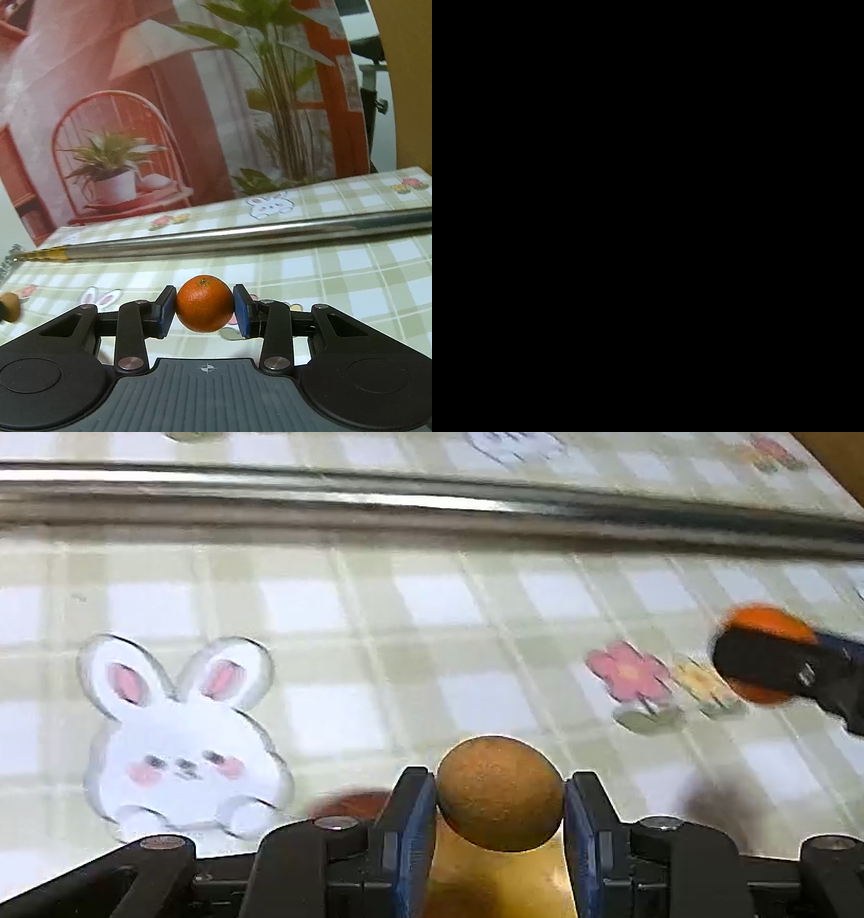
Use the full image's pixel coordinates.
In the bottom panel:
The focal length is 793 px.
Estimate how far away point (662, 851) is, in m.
0.109
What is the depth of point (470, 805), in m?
0.143
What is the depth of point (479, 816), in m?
0.142
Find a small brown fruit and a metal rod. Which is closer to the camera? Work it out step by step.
Small brown fruit: at (496, 794), depth ≈ 14.3 cm
Metal rod: at (342, 501), depth ≈ 37.5 cm
Depths: 14.3 < 37.5
Closer: small brown fruit
